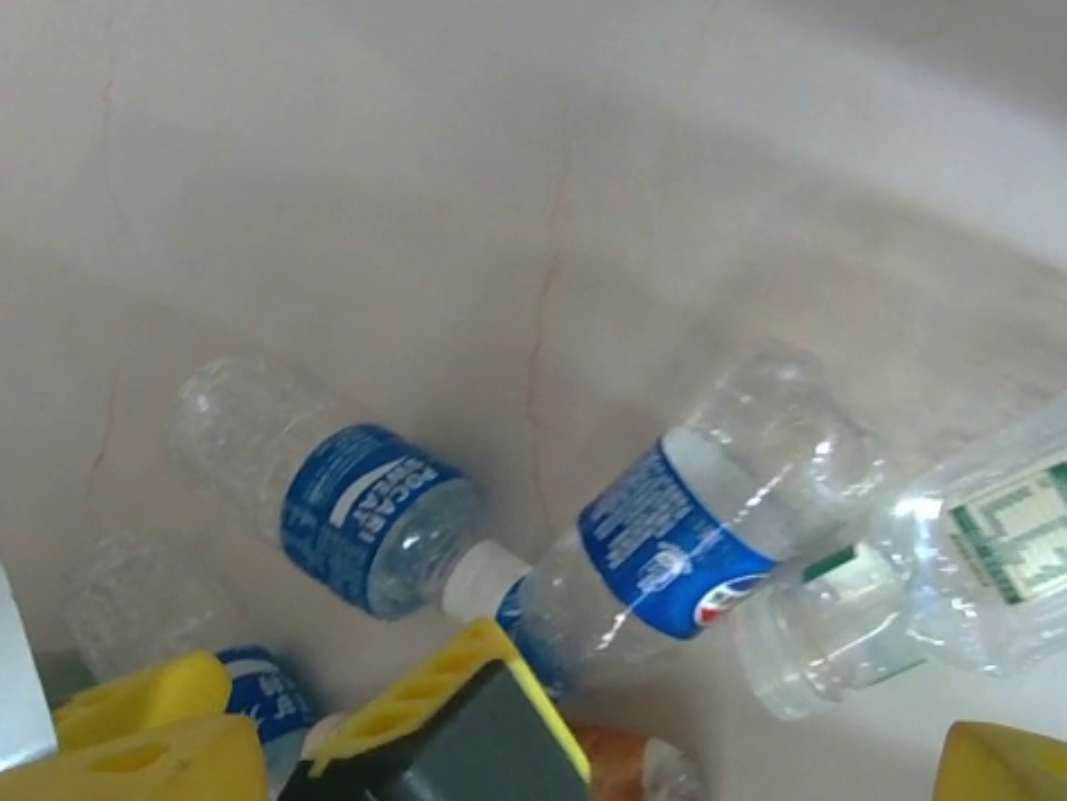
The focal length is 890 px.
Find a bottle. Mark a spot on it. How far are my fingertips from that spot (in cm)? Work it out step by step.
Where the fingertips would meet: pixel (601, 763), depth ≈ 9.4 cm
Bottle: pixel (375, 515), depth ≈ 30.6 cm
Forward = object depth - fingertip depth = 30.6 - 9.4 = 21.2 cm
Right of the fingertips ≈ -7.5 cm
Down from the fingertips ≈ -1.0 cm
Distance = √(forward² + right² + down²) = √(21.2² + (-7.5)² + (-1.0)²) = 22.5 cm
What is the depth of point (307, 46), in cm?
39.5
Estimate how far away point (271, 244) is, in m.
0.404
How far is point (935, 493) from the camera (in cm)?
23.8
